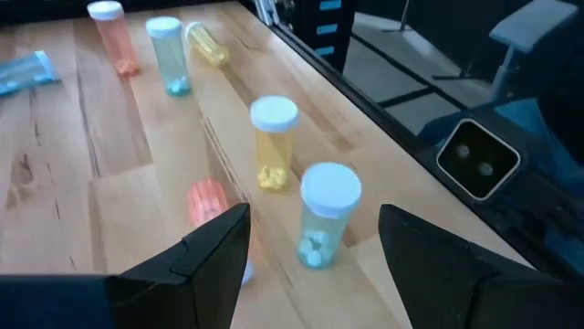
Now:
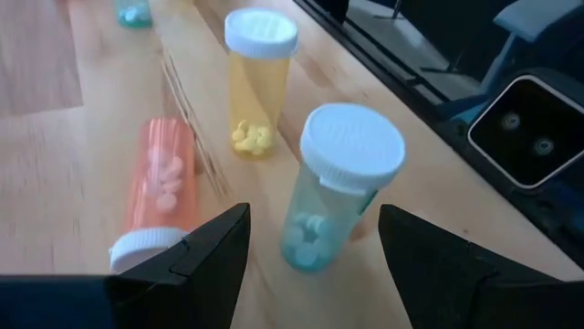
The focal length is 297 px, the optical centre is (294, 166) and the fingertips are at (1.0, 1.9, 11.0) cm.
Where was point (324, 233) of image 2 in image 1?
[325, 243]
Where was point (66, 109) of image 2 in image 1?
[142, 167]
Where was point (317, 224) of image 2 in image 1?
[320, 237]
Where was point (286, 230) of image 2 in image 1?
[299, 242]
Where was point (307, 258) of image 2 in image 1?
[315, 260]
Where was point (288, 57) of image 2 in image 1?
[292, 129]
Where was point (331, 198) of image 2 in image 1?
[323, 221]
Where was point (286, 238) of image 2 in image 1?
[300, 248]
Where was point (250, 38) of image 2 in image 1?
[266, 120]
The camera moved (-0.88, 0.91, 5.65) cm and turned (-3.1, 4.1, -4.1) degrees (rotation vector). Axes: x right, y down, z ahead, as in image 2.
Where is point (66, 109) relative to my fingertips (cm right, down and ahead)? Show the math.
In image 1: (142, 167)
Lens distortion: small
With the camera's turn undone = (142, 167) rotated by (3.1, -4.1, 4.1) degrees = (115, 139)
Disparity in x = 115 − 66 = 49 px
Pixels from centre = 115 − 294 = -179 px
Depth = (focal length × move right − pixels from centre × move ahead) ÷ disparity = (297 × (-0.88) − (-179) × 5.65) ÷ 49 = (-261.36 − (-1011.35)) ÷ 49 = 749.99 ÷ 49 = 15.3 cm
Right of the camera ≈ -11.9 cm
Down from the camera ≈ -3.0 cm
From the fingertips = (right, down, depth) − fingertips = (-11.9, -3.0, 15.3) − (1.0, 1.9, 11.0) = (-12.9, -4.9, 4.3) cm
Between the fingers? no
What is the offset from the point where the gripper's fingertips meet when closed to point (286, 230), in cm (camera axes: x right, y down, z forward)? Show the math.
In image 1: (299, 242)
Lens distortion: small
With the camera's turn undone = (299, 242) rotated by (3.1, -4.1, 4.1) degrees = (273, 225)
Disparity in x = 273 − 286 = -13 px
Pixels from centre = 273 − 294 = -21 px
Depth = (focal length × move right − pixels from centre × move ahead) ÷ disparity = (297 × (-0.88) − (-21) × 5.65) ÷ (-13) = (-261.36 − (-118.65)) ÷ (-13) = -142.71 ÷ (-13) = 11.0 cm
Right of the camera = (x − centre x) × depth ÷ focal length = (286 − 294) × 11.0 ÷ 297 = -0.3 cm
Down from the camera = (y − centre y) × depth ÷ focal length = (230 − 166) × 11.0 ÷ 297 = 2.4 cm
From the fingertips = (right, down, depth) − fingertips = (-0.3, 2.4, 11.0) − (1.0, 1.9, 11.0) = (-1.3, 0.5, 0.0) cm
Between the fingers? yes
